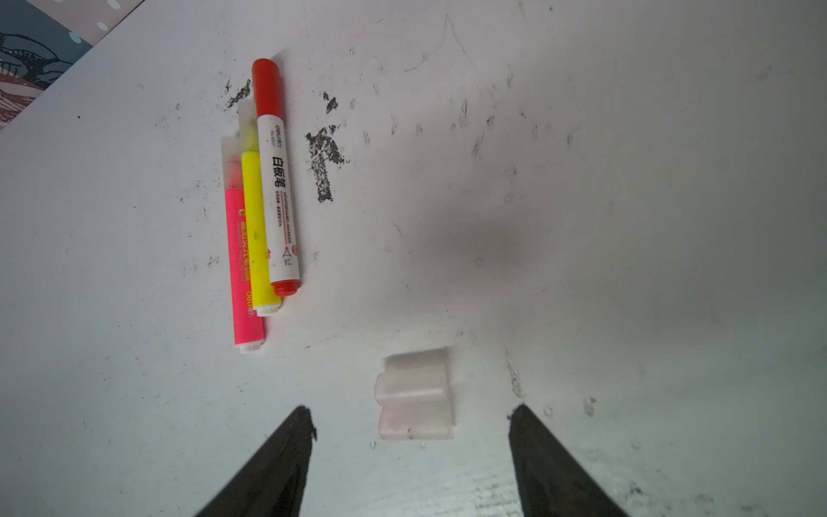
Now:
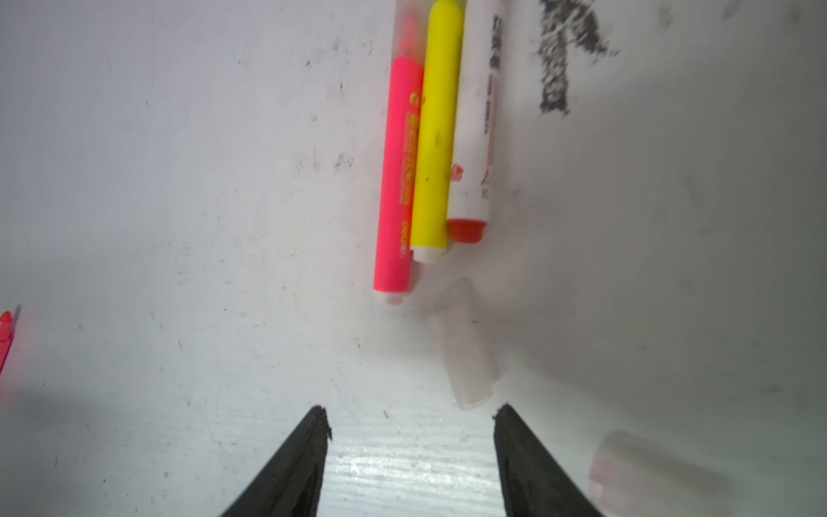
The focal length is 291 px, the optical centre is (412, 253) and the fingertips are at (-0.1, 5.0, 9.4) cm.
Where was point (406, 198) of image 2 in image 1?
[246, 276]
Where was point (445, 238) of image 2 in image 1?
[276, 296]
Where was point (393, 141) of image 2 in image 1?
[232, 242]
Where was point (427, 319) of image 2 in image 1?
[280, 355]
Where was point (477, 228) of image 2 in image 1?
[289, 284]
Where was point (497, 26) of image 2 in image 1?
[276, 162]
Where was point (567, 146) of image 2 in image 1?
[336, 219]
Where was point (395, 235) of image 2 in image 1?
[243, 303]
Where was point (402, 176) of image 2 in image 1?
[241, 263]
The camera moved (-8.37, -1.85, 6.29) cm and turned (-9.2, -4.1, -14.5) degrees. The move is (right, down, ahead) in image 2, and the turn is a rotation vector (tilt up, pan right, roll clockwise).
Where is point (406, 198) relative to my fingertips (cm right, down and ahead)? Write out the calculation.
Match in image 1: (246, 276)
Lens distortion: small
With the camera's turn undone = (246, 276) rotated by (9.2, 4.1, 14.5) degrees = (276, 191)
Disparity in x = 276 - 406 = -130 px
Pixels from centre = 276 - 412 = -136 px
Depth = (focal length × move right - pixels from centre × move ahead) / disparity = (291 × (-8.37) - (-136) × 6.29) / (-130) = (-2435.67 - (-855.44)) / (-130) = -1580.23 / (-130) = 12.2 cm
Right of the camera = (x - centre x) × depth / focal length = (406 - 412) × 12.2 / 291 = -0.3 cm
Down from the camera = (y - centre y) × depth / focal length = (198 - 253) × 12.2 / 291 = -2.3 cm
Offset = (right, down, depth) - fingertips = (-0.3, -2.3, 12.2) - (-0.1, 5.0, 9.4) = (-0.2, -7.3, 2.8) cm
If I closed now, would that point be between the fingertips? no
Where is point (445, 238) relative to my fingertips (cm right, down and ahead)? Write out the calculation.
Match in image 1: (276, 296)
Lens distortion: small
With the camera's turn undone = (276, 296) rotated by (9.2, 4.1, 14.5) degrees = (300, 217)
Disparity in x = 300 - 445 = -145 px
Pixels from centre = 300 - 412 = -112 px
Depth = (focal length × move right - pixels from centre × move ahead) / disparity = (291 × (-8.37) - (-112) × 6.29) / (-145) = (-2435.67 - (-704.48)) / (-145) = -1731.19 / (-145) = 11.9 cm
Right of the camera = (x - centre x) × depth / focal length = (445 - 412) × 11.9 / 291 = 1.3 cm
Down from the camera = (y - centre y) × depth / focal length = (238 - 253) × 11.9 / 291 = -0.6 cm
Offset = (right, down, depth) - fingertips = (1.3, -0.6, 11.9) - (-0.1, 5.0, 9.4) = (1.4, -5.6, 2.5) cm
If I closed now, would that point be between the fingertips? no
